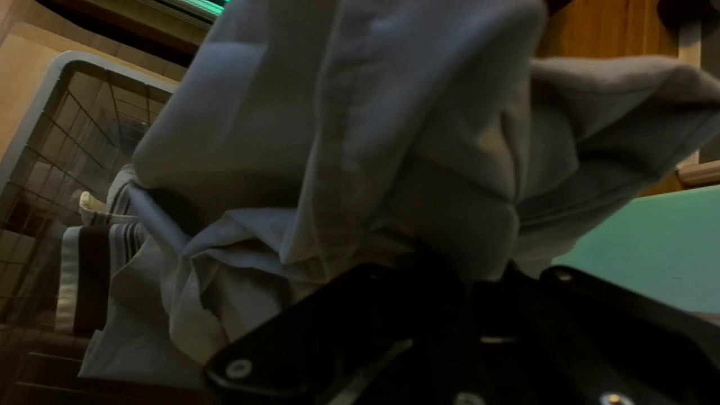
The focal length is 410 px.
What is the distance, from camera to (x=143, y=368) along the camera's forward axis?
0.488 metres

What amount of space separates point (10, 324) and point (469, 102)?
57.7 centimetres

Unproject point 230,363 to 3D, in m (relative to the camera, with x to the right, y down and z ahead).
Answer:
(-0.027, 0.033, 0.085)

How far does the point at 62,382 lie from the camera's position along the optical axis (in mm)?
485

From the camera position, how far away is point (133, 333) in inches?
19.24

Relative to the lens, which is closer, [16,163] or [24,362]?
[16,163]

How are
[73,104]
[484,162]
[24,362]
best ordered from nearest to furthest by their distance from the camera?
1. [484,162]
2. [73,104]
3. [24,362]

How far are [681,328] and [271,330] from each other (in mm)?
96

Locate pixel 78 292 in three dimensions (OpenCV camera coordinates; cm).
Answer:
(-32.4, 10.1, 47.1)

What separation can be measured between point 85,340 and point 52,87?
1.023 ft

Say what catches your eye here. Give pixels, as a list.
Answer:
- dark-and-light striped band (93, 275)

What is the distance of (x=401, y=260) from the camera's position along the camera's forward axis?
0.400 ft

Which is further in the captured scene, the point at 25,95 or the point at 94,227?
the point at 94,227

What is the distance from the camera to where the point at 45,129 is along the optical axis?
1.187ft

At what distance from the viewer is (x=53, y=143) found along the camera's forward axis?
38.7 cm

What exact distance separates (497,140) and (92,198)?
51.3 centimetres

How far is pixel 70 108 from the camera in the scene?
408 mm

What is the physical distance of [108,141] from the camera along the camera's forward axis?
0.484 m
